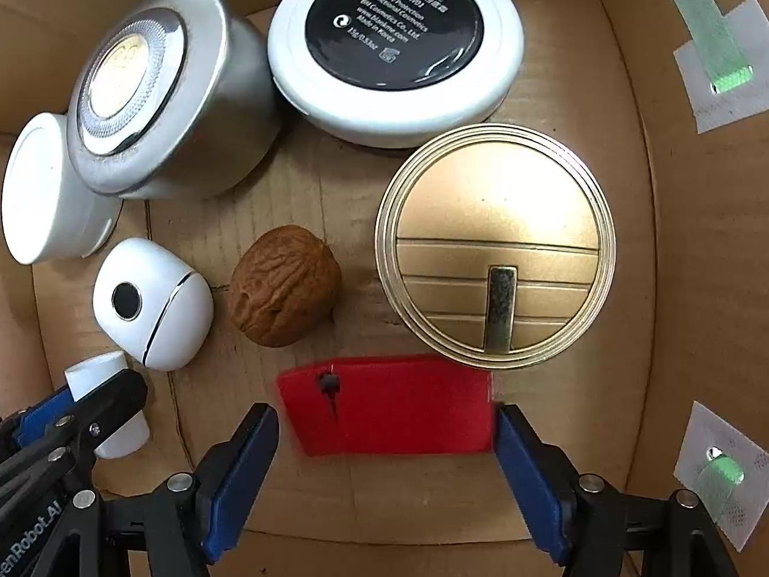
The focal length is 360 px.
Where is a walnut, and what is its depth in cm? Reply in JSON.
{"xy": [285, 286], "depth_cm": 10.4}
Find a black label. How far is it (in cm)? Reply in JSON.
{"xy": [396, 40], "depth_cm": 7.6}
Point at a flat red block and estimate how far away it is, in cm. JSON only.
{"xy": [387, 406], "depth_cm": 11.5}
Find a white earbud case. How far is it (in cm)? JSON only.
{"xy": [153, 304], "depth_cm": 11.2}
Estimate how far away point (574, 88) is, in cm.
9.4
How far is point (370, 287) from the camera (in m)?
0.120
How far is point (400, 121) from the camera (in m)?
0.082
